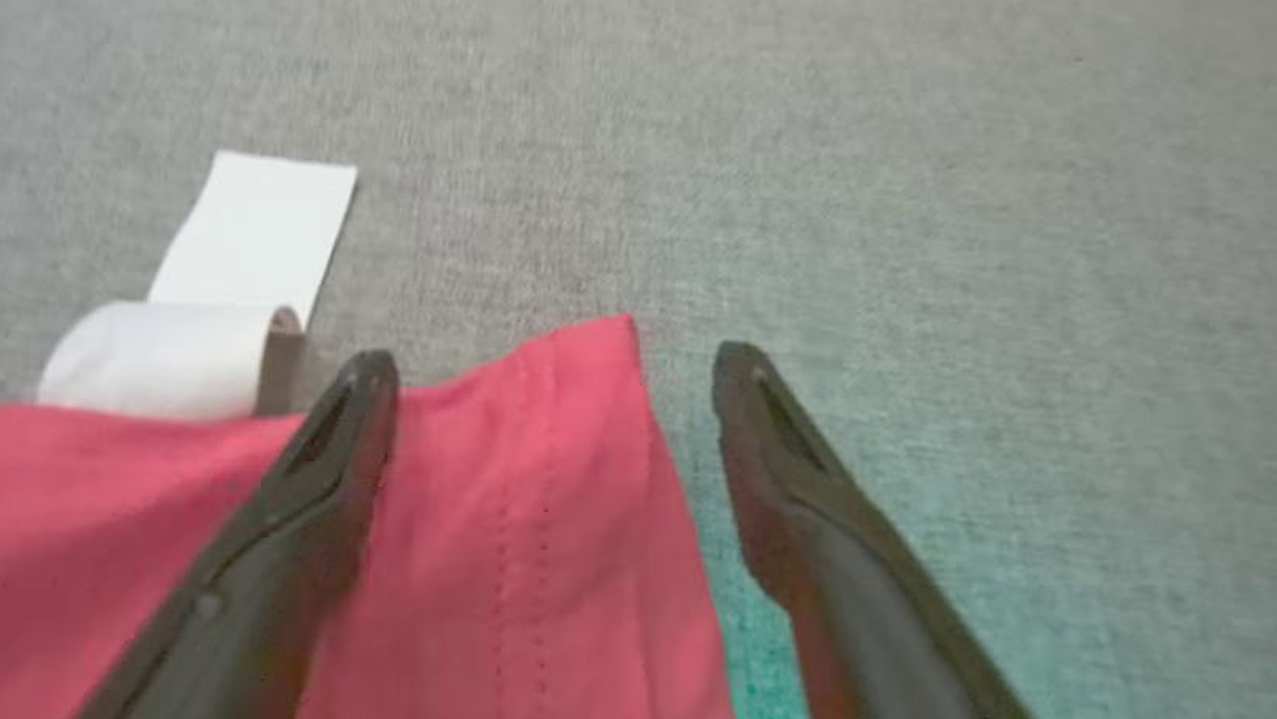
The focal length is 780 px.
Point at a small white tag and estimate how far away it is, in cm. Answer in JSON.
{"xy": [255, 240], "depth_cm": 13.0}
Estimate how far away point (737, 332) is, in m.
0.125
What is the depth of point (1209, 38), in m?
0.184
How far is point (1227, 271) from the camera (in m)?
0.139
